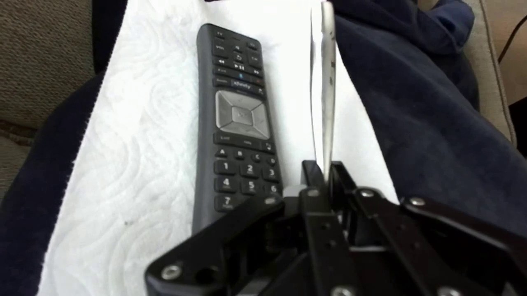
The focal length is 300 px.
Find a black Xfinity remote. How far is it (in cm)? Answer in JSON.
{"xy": [239, 167], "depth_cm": 16.6}
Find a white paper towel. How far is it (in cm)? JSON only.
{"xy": [125, 216], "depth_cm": 15.1}
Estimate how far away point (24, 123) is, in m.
0.244
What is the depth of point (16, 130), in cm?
24.5
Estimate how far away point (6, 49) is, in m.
0.217
